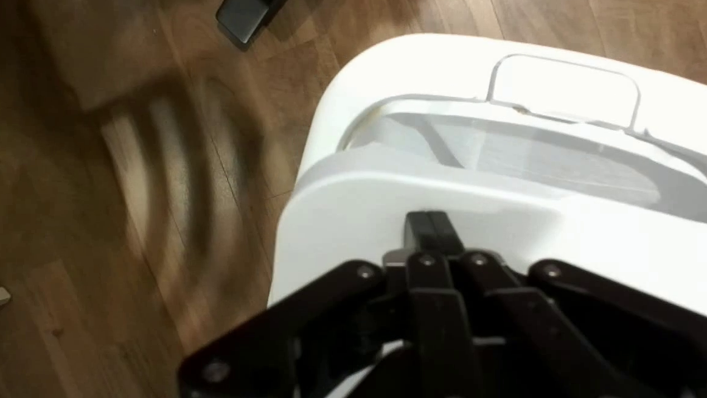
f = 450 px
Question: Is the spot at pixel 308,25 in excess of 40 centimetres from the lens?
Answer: yep

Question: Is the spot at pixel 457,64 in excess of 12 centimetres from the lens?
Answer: yep

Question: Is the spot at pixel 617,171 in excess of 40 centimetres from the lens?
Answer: nope

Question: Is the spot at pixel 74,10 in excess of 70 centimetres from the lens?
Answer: yep

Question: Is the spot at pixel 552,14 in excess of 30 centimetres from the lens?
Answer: yep

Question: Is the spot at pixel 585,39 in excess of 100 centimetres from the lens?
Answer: nope

